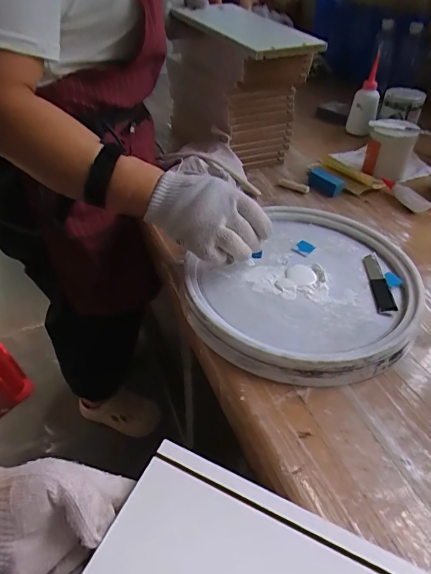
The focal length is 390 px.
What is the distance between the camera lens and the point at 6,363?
1.20 meters

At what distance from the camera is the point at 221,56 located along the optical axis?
943mm

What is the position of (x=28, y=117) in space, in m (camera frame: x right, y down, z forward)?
(-0.202, -0.184, 0.426)

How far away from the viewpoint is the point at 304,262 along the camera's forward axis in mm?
533

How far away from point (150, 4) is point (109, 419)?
1.01m

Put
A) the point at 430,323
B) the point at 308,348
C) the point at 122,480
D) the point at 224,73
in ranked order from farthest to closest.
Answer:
the point at 224,73
the point at 430,323
the point at 308,348
the point at 122,480

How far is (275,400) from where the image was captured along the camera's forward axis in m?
0.40

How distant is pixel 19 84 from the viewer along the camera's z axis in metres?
0.41

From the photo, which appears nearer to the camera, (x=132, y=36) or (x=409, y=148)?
(x=132, y=36)

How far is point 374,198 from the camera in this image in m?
0.71

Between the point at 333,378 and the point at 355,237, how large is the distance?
252 millimetres

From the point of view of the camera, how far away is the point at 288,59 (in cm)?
64.8

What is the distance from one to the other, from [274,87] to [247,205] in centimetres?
37.0

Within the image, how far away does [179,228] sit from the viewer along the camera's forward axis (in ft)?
1.51

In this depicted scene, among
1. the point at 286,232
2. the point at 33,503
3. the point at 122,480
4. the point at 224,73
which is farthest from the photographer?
the point at 224,73

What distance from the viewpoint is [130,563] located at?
273 mm

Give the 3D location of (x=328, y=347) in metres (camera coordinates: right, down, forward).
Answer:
(0.120, 0.064, 0.419)

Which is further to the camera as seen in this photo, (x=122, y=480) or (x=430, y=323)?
(x=430, y=323)

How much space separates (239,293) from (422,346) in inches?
8.71

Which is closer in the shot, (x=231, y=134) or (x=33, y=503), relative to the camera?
(x=33, y=503)

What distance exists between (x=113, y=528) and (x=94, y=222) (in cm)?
45.3

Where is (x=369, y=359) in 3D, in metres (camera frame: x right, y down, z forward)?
(0.155, 0.073, 0.398)

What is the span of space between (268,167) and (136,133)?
0.961 ft
